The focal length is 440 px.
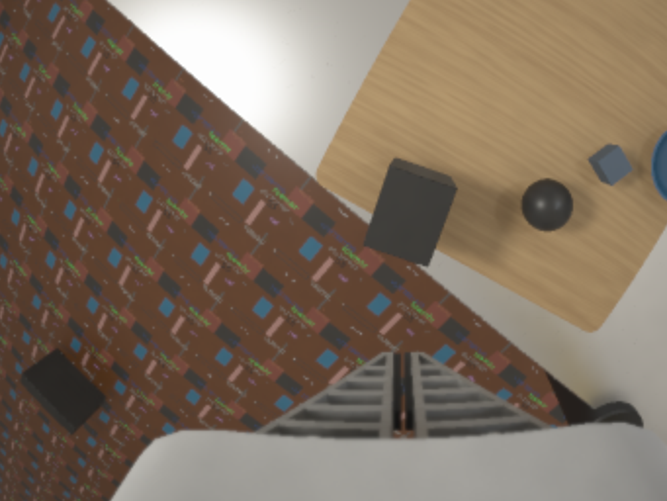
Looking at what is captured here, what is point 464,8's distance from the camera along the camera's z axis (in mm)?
349

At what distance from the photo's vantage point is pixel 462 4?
34.8 centimetres

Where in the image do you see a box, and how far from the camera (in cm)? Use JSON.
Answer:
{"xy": [411, 212], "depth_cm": 33.7}

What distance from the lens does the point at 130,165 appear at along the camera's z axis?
1.230m

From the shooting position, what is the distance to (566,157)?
370 mm

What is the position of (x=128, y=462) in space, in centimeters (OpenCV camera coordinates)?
(-94.1, 94.7, 166.7)

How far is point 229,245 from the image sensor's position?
123.5 cm

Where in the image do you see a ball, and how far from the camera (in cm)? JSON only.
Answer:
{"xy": [546, 204], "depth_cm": 34.2}

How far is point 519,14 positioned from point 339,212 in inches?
32.54

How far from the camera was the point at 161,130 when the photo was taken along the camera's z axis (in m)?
1.176

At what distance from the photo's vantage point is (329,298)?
1.221 m

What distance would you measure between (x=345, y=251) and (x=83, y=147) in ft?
3.023

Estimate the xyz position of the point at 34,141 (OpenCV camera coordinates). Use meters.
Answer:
(-1.089, -0.357, 1.290)

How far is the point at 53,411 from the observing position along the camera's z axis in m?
1.345

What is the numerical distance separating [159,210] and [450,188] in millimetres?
1115

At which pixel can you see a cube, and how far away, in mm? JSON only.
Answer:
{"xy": [611, 163], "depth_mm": 337}
